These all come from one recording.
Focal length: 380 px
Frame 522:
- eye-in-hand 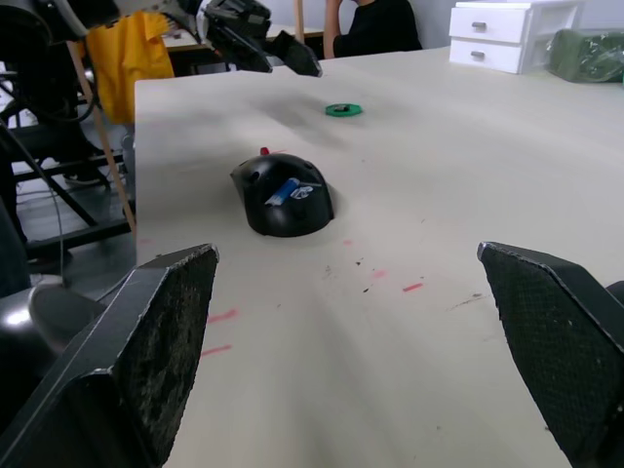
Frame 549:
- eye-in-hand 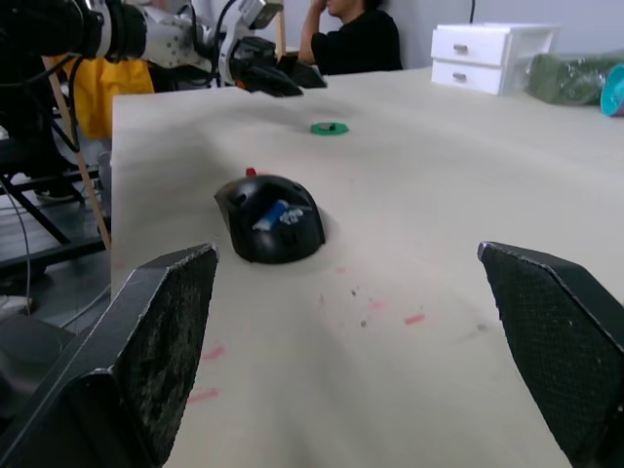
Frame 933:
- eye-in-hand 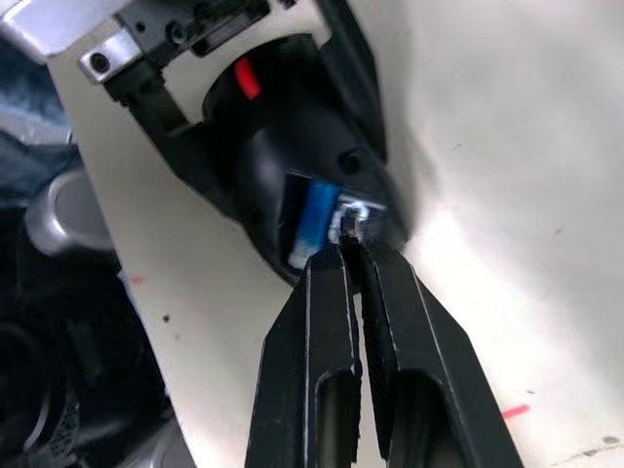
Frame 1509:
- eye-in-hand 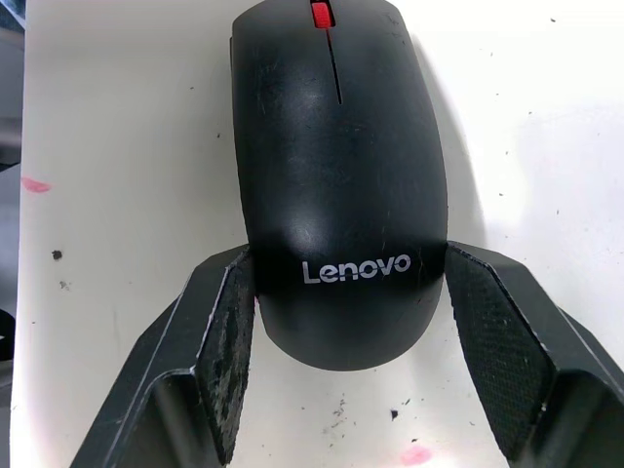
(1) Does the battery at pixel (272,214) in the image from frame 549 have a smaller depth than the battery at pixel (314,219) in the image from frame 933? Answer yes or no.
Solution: no
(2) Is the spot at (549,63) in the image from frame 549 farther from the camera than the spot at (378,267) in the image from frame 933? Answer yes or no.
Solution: yes
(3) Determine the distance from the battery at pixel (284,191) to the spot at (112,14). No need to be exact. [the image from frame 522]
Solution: 0.24 m
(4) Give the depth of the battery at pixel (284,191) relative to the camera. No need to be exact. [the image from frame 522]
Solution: 0.25 m
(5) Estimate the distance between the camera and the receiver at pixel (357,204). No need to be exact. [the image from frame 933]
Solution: 0.13 m
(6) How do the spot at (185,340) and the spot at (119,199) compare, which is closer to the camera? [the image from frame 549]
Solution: the spot at (185,340)
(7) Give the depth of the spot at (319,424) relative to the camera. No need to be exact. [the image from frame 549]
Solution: 0.14 m
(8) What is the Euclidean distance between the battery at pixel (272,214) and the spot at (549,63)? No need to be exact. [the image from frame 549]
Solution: 0.60 m
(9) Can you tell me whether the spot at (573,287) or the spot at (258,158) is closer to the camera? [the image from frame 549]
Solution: the spot at (573,287)
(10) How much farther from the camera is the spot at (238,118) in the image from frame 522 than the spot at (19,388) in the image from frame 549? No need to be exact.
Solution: 0.18 m
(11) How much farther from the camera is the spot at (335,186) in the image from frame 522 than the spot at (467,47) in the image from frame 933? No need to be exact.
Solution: 0.15 m
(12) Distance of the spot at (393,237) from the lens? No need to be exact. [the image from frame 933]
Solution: 0.14 m
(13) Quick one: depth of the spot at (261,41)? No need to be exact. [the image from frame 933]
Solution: 0.18 m
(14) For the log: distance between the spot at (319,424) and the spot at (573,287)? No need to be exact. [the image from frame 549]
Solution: 0.10 m
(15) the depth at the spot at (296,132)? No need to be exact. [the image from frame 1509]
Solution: 0.09 m
